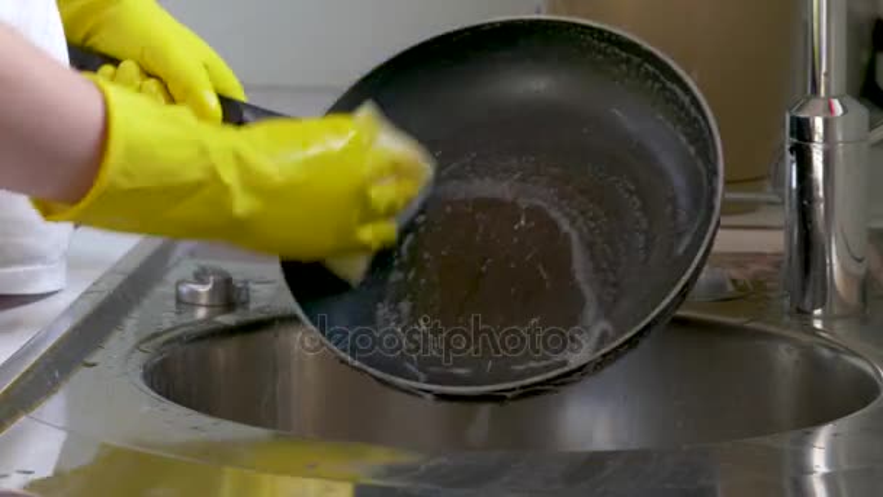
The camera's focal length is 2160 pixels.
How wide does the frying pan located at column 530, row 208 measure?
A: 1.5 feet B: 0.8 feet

B: 0.8 feet

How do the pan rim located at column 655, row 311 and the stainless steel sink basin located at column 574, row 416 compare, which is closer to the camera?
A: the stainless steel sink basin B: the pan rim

B: the pan rim

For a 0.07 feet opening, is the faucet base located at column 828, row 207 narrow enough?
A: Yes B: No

B: No

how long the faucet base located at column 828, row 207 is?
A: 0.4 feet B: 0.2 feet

A: 0.4 feet

